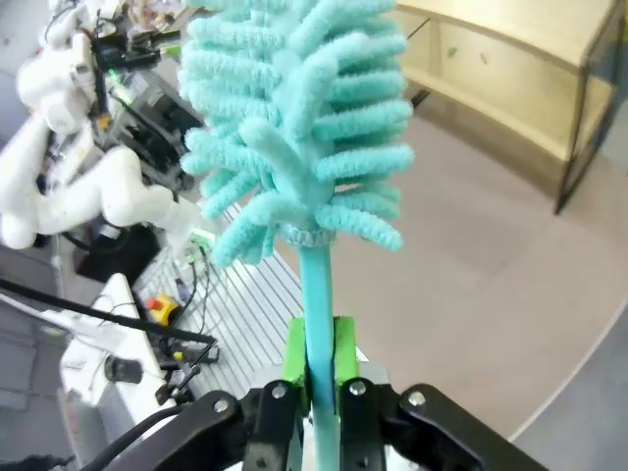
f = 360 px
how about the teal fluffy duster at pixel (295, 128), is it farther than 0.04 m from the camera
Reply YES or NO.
YES.
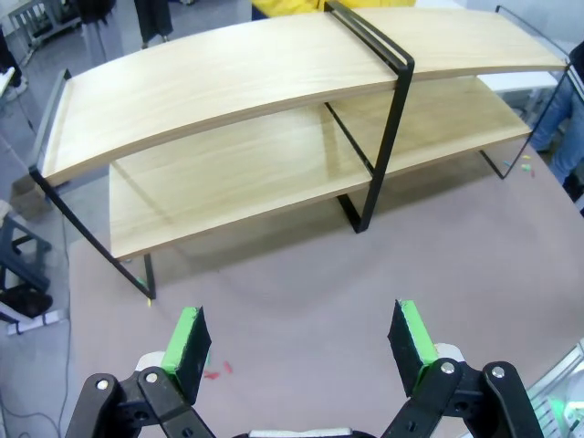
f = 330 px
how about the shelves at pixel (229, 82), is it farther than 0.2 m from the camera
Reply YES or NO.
YES.
